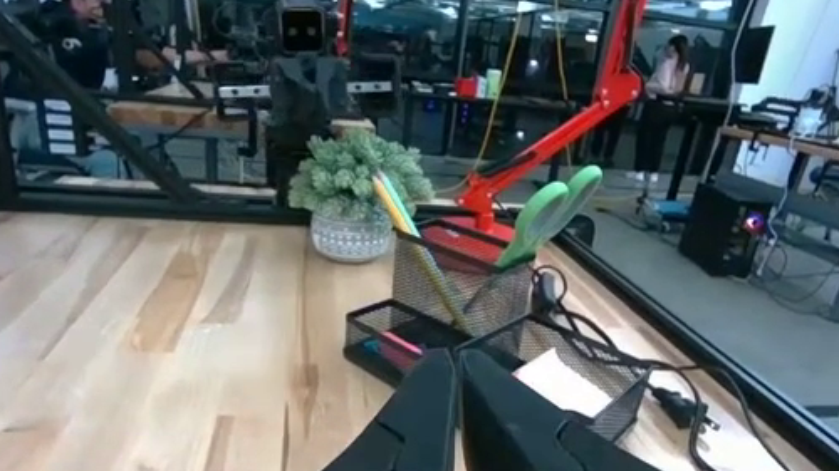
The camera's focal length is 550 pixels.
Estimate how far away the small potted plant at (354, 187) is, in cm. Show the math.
Real size ≈ 13.8 cm
Opposite edges: (312, 237), (394, 142)
Apparent size = √((394 − 312)² + (237 − 142)²) = 125 px
Distance = focal length × real size / apparent size = 550 × 13.8 / 125 = 60.7 cm
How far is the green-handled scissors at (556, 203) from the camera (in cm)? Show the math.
Real size ≈ 9.8 cm
Opposite edges: (497, 263), (594, 166)
Apparent size = √((594 − 497)² + (263 − 166)²) = 137 px
Distance = focal length × real size / apparent size = 550 × 9.8 / 137 = 39.3 cm
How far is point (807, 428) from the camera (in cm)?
38.5
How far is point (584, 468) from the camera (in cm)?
6.3
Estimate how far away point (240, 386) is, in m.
0.387
